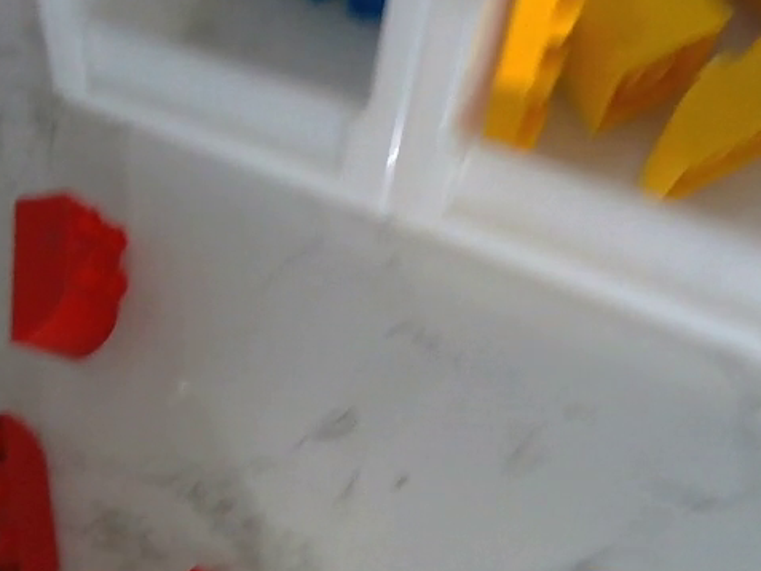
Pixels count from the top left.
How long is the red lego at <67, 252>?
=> 52 mm
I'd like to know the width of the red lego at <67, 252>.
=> 34 mm
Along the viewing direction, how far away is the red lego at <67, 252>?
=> 193 mm
